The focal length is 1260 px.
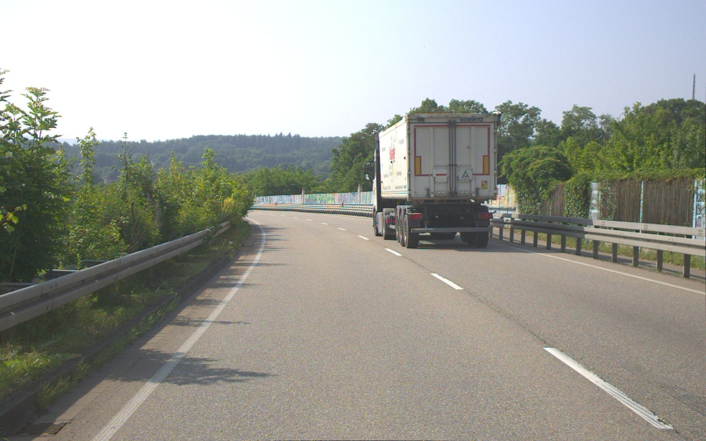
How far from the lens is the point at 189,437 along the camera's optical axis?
8.15 meters

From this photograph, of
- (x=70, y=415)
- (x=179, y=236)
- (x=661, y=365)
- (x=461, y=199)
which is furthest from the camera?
(x=461, y=199)

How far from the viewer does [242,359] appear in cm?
1196

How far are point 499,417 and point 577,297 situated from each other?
33.2 feet

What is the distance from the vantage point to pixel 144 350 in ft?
42.0

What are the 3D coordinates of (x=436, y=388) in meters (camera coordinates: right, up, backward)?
(0.69, -1.38, -10.14)

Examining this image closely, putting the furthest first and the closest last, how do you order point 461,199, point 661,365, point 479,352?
1. point 461,199
2. point 479,352
3. point 661,365

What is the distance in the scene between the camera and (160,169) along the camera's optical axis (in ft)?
86.4

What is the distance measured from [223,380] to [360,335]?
3.50 m

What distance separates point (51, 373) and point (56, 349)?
1444 millimetres

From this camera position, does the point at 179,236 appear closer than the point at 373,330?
No

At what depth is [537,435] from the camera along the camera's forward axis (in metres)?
8.21

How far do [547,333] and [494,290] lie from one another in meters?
5.76

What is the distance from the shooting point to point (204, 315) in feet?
53.2

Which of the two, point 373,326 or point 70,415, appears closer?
point 70,415

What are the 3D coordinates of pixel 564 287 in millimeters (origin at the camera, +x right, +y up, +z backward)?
(3475, -1158, -20454)

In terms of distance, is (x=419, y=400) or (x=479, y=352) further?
(x=479, y=352)

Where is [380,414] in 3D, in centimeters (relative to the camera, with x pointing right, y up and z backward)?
(21, -141, -902)

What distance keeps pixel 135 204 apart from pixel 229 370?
8.00 m

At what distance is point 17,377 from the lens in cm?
962

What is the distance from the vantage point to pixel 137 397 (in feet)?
32.0

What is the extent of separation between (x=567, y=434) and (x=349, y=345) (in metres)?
5.01

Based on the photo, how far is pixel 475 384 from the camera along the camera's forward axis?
10.3 m
